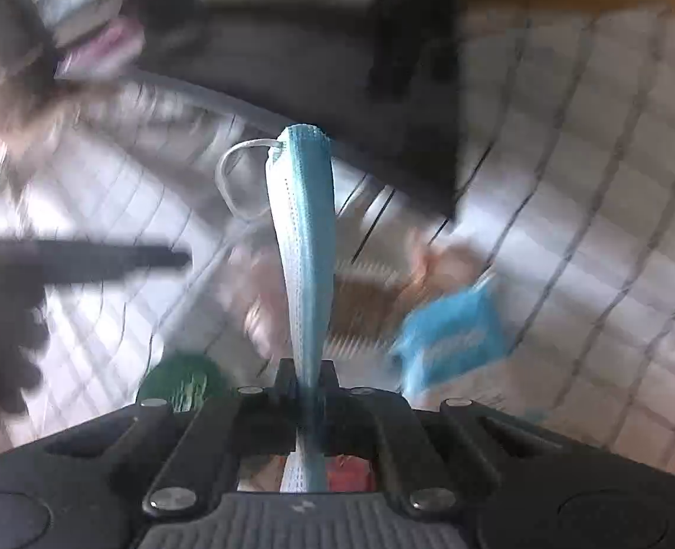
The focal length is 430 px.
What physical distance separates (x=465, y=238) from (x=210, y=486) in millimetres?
283

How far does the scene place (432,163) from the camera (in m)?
0.232

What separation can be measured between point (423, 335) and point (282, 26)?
0.204 m

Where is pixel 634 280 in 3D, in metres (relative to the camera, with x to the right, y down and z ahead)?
(0.197, 0.005, 0.246)

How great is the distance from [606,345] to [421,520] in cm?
25.4

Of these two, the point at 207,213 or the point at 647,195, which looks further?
the point at 207,213

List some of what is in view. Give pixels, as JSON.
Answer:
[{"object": "blue face mask", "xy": [308, 234]}]

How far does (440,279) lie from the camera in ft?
1.012

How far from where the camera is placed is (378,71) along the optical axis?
21.1 centimetres

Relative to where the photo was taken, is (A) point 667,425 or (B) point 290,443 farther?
(A) point 667,425

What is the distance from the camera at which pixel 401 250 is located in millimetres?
333

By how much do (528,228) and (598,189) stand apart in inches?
2.24

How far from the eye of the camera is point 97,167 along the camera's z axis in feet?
1.431

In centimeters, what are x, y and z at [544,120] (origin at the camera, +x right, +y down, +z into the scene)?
(13.8, -10.0, 25.8)

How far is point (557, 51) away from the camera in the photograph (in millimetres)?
231

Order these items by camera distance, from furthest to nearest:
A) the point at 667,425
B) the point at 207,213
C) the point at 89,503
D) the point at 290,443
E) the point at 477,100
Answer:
the point at 207,213 > the point at 477,100 > the point at 667,425 > the point at 290,443 > the point at 89,503

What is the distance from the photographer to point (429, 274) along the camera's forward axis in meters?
0.313

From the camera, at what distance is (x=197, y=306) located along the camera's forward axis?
32.9 cm
